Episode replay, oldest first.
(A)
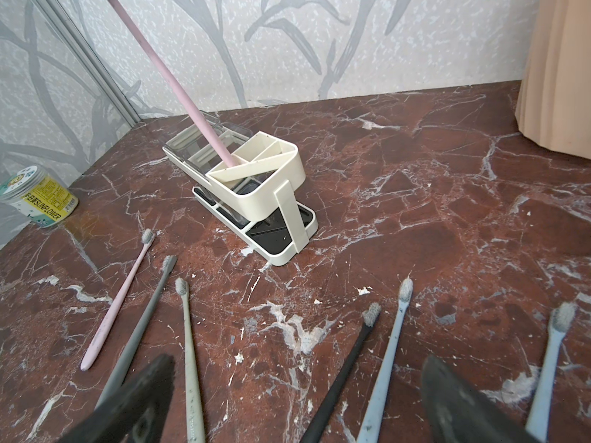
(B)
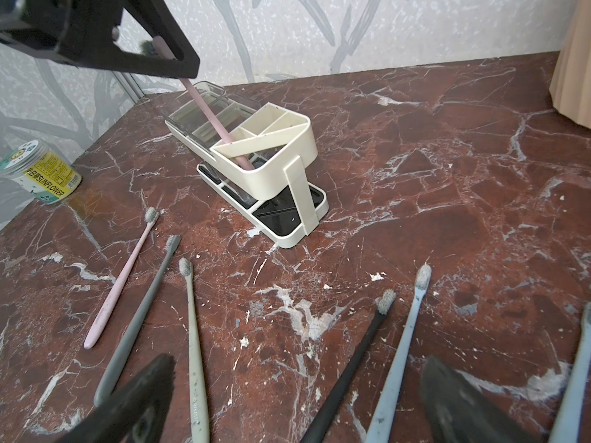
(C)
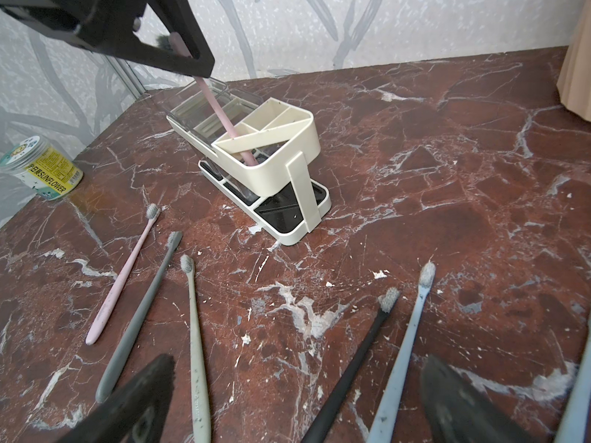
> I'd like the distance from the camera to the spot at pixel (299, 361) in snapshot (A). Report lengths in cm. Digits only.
23.7
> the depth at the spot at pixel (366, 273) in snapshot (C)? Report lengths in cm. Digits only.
24.9
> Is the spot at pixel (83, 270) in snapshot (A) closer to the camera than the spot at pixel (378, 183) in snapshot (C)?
no
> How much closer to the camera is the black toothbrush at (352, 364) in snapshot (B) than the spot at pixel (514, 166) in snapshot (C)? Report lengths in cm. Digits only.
7.1
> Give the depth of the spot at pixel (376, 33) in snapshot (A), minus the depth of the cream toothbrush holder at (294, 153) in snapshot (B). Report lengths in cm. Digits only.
22.5
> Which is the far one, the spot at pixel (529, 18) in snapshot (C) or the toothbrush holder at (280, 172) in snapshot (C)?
spot at pixel (529, 18) in snapshot (C)
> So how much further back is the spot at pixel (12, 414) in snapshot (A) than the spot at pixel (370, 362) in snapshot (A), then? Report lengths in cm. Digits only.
5.2
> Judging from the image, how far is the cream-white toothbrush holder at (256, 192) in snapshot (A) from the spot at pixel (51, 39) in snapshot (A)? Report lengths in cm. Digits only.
75.6
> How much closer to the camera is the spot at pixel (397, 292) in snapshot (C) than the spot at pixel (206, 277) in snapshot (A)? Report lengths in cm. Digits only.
11.0
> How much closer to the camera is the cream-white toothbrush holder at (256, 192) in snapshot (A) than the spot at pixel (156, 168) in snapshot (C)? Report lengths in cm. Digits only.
23.1
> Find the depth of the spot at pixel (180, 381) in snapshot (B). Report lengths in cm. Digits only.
23.6
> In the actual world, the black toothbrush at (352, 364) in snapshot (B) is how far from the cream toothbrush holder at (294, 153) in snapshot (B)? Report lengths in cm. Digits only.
17.6
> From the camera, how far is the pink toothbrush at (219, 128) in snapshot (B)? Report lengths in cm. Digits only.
23.6
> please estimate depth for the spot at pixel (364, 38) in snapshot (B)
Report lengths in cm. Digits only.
46.6
